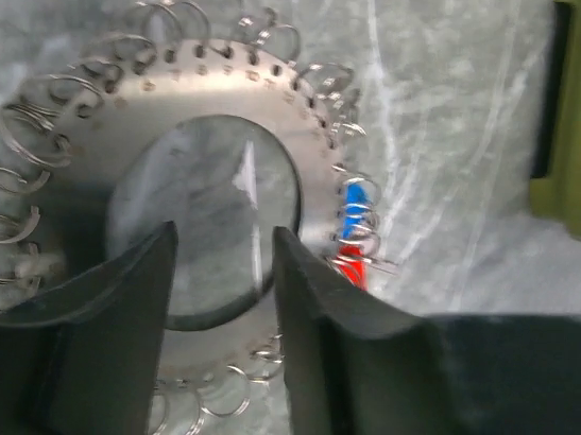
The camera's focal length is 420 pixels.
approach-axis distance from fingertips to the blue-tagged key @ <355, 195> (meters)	0.048
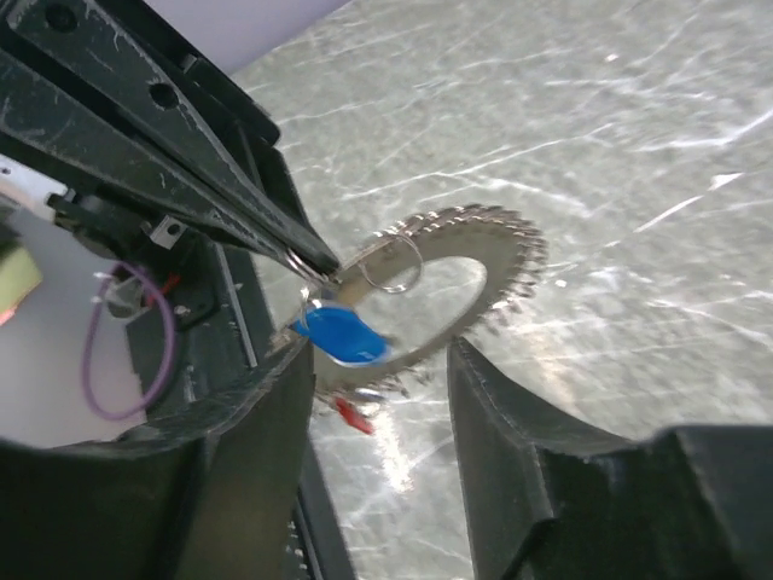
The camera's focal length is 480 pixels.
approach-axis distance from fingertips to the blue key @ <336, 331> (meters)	0.014
